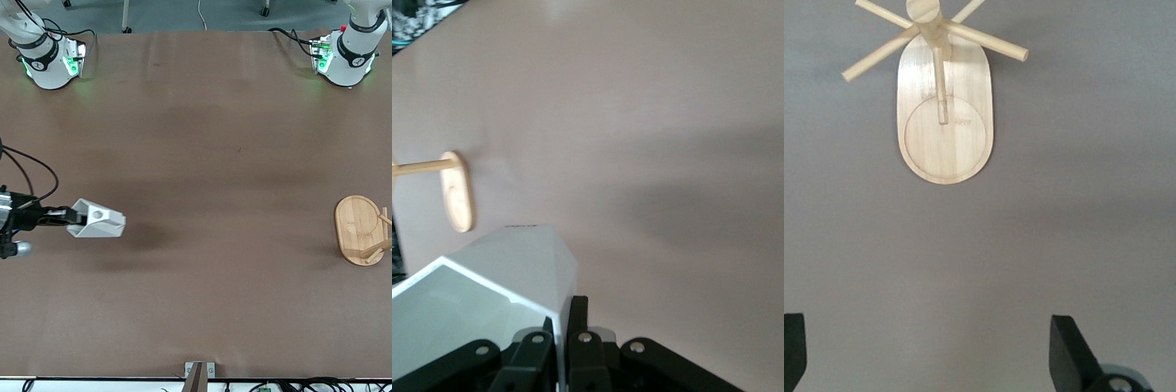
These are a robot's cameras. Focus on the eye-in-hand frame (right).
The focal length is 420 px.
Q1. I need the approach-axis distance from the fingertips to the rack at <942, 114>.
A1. 10.7 in

